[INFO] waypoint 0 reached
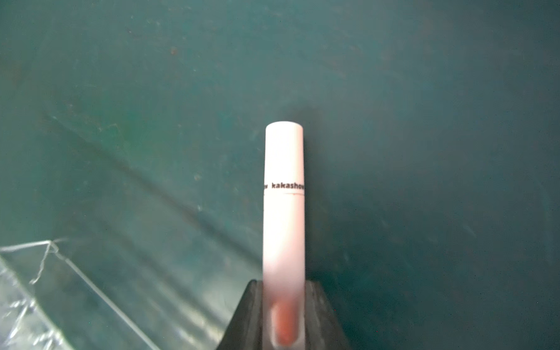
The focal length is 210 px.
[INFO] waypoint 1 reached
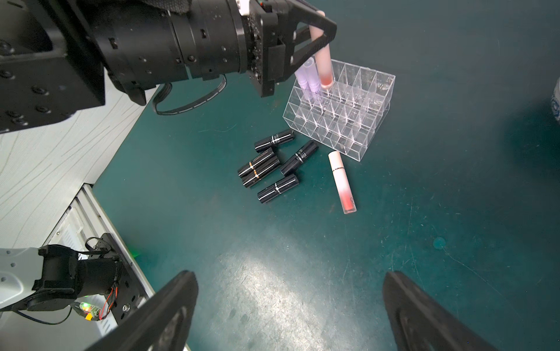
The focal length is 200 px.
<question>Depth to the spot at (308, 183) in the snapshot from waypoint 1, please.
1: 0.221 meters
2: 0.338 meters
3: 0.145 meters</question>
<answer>2</answer>
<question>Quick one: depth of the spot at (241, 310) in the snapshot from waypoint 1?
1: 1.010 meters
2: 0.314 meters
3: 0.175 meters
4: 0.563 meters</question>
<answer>2</answer>
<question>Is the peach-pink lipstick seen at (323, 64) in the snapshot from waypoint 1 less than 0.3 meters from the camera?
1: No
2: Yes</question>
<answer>2</answer>
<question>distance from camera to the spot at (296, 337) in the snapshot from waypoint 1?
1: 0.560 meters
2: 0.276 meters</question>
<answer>2</answer>
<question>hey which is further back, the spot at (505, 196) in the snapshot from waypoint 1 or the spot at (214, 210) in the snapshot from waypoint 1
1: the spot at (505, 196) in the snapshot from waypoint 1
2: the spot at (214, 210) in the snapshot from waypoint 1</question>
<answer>2</answer>
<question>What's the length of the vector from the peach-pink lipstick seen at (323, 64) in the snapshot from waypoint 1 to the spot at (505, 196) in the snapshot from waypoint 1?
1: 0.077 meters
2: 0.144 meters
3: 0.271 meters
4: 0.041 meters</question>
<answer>3</answer>
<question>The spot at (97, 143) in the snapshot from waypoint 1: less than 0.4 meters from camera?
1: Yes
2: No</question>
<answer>2</answer>
